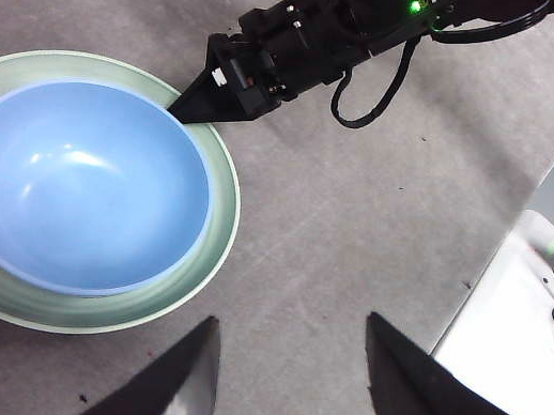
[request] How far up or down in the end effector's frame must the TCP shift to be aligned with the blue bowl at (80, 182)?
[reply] Down by 0.026 m
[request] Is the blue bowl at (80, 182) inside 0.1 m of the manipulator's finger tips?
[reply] No
